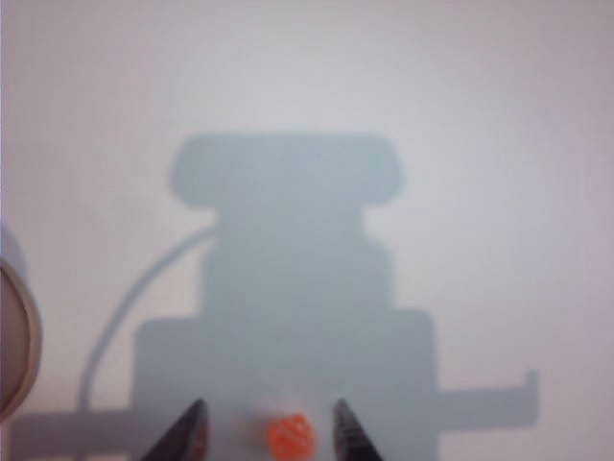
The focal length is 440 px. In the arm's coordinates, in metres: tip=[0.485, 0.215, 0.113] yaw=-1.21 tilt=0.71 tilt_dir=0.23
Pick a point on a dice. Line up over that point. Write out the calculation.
Dice: pixel (289, 436)
Spot straight below the gripper: (269, 358)
Gap right in the image ~ 0.008 m
Gap up in the image ~ -0.025 m
Image right, in the arm's axes = (cos(yaw), sin(yaw)) = (cos(-1.21), sin(-1.21)) = (0.353, -0.936)
Image up, in the arm's axes = (-sin(yaw), cos(yaw)) = (0.936, 0.353)
Move = gap right * image right + gap up * image up = 0.008 * (0.353, -0.936) + (-0.025) * (0.936, 0.353) = (-0.021, -0.016) m
Target = tip + move = (0.485, 0.215) + (-0.021, -0.016) = (0.464, 0.199) m
Distance to move = sqrt((-0.021)**2 + (-0.016)**2) = 0.026 m
Lined up to begin with (within 0.02 m)? 0.026 >= 0.02, so no
